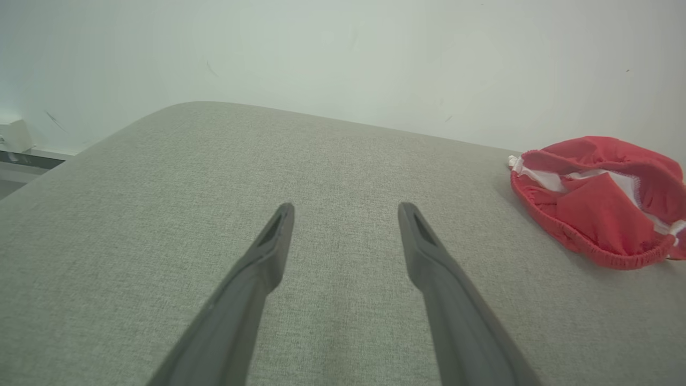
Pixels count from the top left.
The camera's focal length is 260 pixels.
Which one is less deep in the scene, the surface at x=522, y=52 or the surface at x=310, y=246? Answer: The surface at x=310, y=246.
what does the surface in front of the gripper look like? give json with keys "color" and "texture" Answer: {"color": "grey", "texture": "fabric-like"}
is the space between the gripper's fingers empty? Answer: yes, nothing's held there
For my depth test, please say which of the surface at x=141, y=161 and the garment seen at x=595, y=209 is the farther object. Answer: The surface at x=141, y=161.
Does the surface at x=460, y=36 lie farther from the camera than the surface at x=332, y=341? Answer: Yes.
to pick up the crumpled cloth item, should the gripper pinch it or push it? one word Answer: pinch
